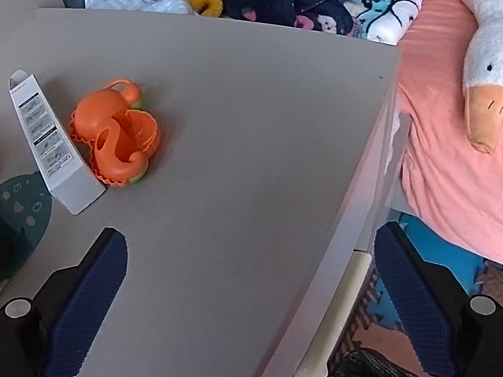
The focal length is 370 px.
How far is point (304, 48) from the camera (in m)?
0.265
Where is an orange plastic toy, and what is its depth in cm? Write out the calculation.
Location: (122, 137)
Edges: (90, 149), (152, 116)
Size in pixels = √((152 − 90)² + (149 − 116)²) = 70 px
Physical size ≈ 4.1 cm
Distance = focal length × physical size / size in pixels = 370 × 4.1 / 70 = 21.7 cm
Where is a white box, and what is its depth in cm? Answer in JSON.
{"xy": [68, 178], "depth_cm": 18.4}
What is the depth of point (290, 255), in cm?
16.3
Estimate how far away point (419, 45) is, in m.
0.665
